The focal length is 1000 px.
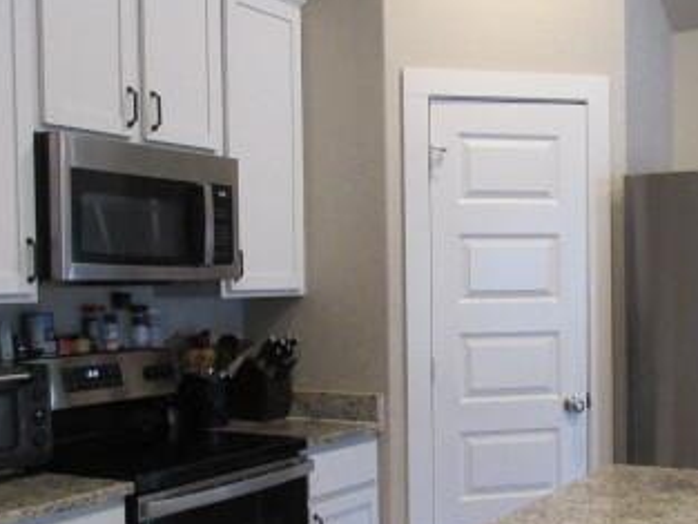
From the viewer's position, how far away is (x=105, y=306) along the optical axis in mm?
3232

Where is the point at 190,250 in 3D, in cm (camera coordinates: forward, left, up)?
(306, 47, 3)

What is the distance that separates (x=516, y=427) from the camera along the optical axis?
3.49 metres

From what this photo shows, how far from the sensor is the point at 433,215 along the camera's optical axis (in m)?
3.48

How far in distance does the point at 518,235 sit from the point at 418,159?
44 cm

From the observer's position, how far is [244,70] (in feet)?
11.1

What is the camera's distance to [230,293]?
3.32 metres

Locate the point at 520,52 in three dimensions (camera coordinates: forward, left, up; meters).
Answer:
(3.57, -0.61, 0.74)

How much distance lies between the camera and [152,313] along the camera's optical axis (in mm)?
3381

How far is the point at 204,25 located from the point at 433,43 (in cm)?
81

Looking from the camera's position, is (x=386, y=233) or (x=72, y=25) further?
(x=386, y=233)

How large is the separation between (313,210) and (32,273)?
4.15ft

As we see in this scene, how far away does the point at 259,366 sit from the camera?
11.4ft

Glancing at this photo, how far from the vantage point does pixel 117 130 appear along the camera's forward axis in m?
2.86

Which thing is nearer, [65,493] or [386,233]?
[65,493]

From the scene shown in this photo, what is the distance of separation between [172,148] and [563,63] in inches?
56.5

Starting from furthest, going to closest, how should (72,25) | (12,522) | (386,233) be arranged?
(386,233) > (72,25) > (12,522)

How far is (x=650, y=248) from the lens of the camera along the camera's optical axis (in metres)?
3.32

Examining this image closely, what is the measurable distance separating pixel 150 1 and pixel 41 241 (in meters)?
0.81

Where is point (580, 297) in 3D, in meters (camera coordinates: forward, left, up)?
(3.51, -0.83, -0.13)

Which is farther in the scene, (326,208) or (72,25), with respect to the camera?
(326,208)

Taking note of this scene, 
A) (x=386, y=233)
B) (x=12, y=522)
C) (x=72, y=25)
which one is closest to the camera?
(x=12, y=522)

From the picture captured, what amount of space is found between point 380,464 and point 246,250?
868mm
